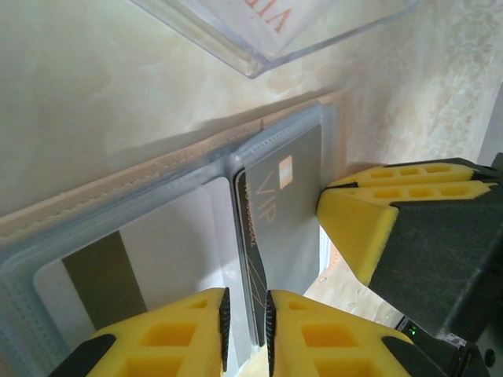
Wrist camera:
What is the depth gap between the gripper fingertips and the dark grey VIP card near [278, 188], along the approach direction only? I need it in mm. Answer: 40 mm
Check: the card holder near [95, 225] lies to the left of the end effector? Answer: yes
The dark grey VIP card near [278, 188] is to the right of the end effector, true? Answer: yes
